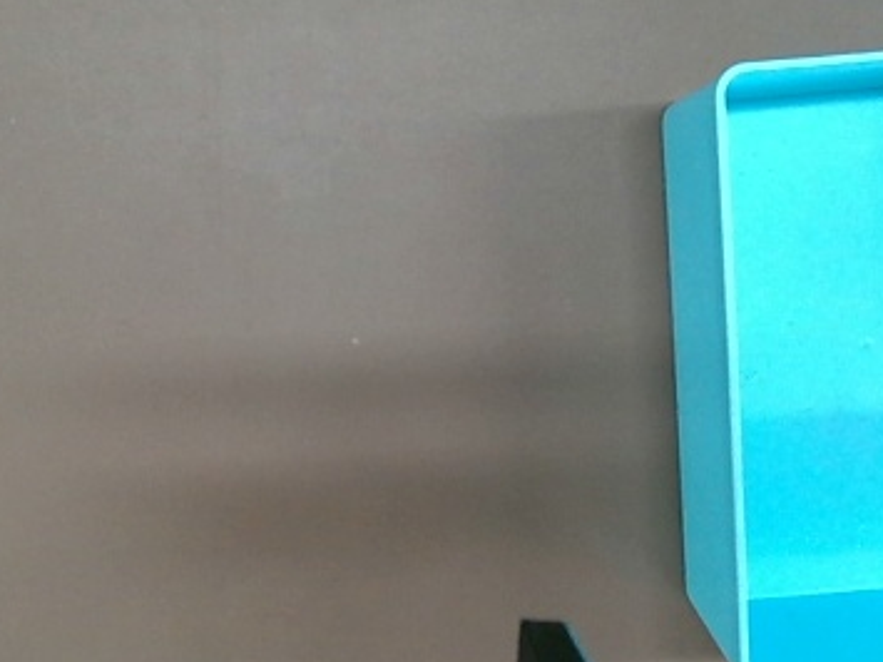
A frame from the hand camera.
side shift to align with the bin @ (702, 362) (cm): 22.5 to the right
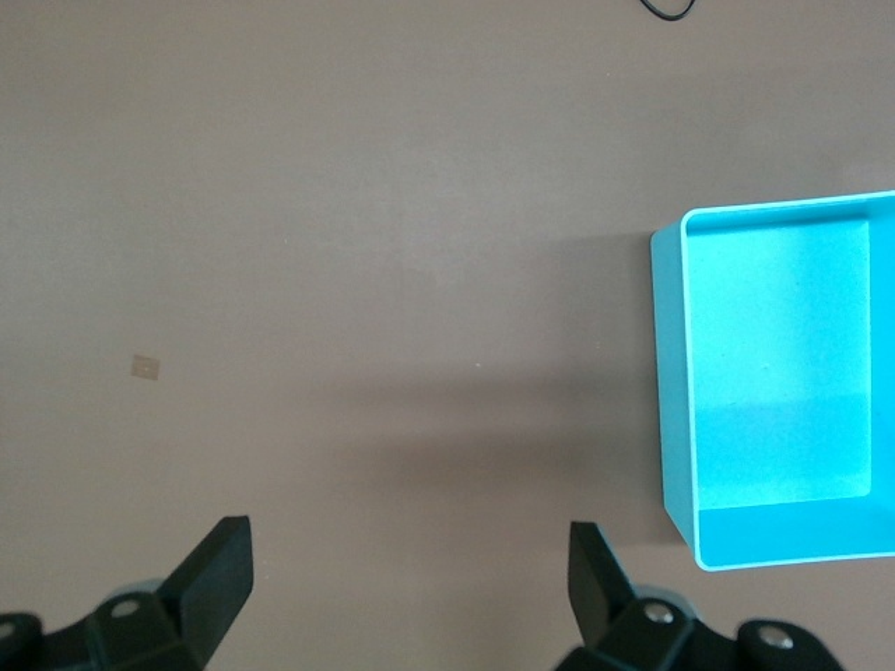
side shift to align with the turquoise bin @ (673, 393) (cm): 22.7 to the right
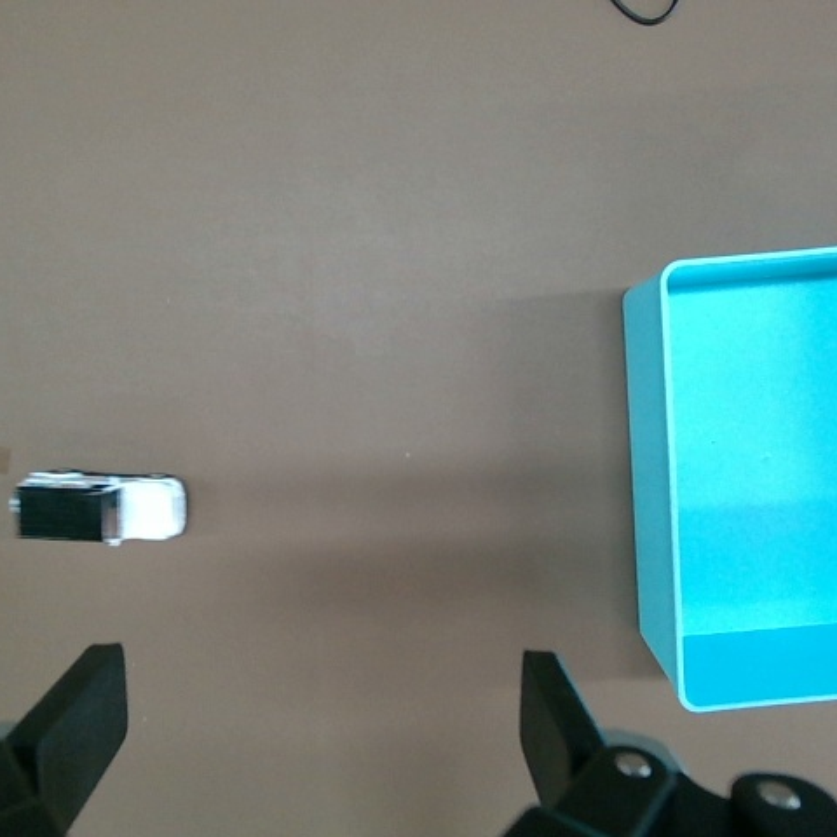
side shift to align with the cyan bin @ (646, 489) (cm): 22.9 to the right
